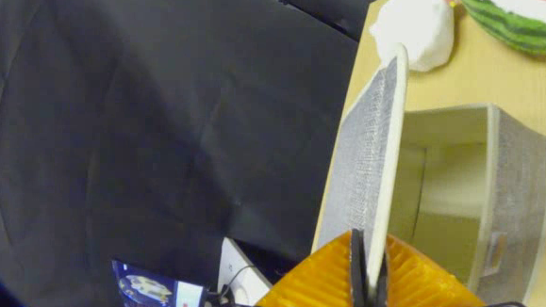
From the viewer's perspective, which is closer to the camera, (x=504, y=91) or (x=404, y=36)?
(x=504, y=91)

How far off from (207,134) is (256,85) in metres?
0.253

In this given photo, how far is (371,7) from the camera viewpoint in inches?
27.42

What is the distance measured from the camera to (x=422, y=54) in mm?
383

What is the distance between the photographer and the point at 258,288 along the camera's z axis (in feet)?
2.731

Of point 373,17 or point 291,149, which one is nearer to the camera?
point 373,17

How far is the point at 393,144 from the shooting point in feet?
0.395

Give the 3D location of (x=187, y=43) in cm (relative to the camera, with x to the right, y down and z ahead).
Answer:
(-30.2, -37.7, 90.3)

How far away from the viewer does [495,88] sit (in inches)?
12.52

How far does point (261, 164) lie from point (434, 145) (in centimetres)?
78.9

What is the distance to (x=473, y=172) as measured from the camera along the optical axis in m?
0.329

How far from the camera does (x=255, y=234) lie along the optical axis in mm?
1205

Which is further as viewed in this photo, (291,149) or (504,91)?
(291,149)

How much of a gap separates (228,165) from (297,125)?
30.0cm

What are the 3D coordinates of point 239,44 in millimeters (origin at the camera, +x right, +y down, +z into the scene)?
(-130, -394, 942)

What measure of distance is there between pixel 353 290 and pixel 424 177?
35.7 cm

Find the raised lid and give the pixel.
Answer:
(364,151)

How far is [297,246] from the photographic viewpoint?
1.270 m
